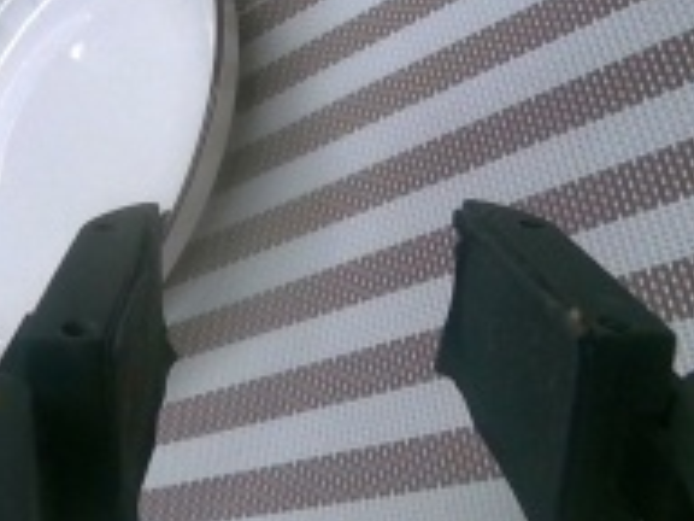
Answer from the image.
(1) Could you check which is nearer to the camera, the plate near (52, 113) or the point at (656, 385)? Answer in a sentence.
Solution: It looks like the point at (656, 385) is nearer.
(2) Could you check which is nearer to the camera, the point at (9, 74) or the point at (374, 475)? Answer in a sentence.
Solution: It looks like the point at (374, 475) is nearer.
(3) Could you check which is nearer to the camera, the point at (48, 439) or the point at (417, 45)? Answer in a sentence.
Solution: It looks like the point at (48, 439) is nearer.
